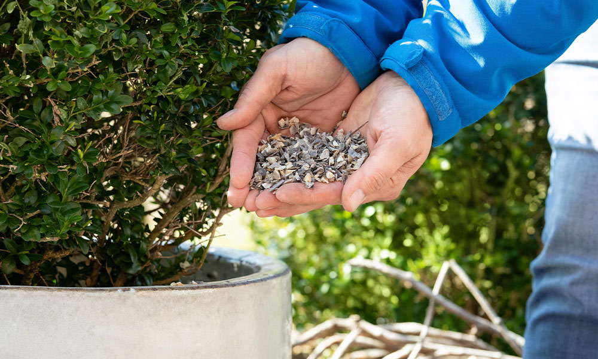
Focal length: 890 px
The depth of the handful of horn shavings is 0.809 m.
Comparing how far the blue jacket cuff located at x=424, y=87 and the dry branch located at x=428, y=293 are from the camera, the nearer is the blue jacket cuff.
